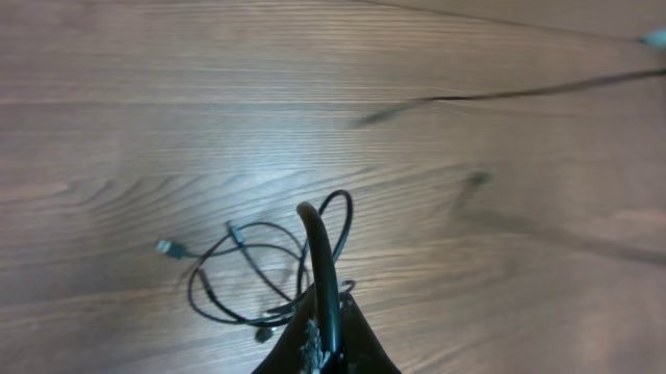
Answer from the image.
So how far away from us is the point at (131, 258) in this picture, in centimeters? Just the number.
37.6

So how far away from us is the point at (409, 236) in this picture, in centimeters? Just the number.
50.4

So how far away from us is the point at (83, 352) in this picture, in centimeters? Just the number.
35.3

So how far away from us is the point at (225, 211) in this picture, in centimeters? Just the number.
41.6

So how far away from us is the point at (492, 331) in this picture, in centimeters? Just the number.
54.2

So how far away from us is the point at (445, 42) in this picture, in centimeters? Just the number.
56.5

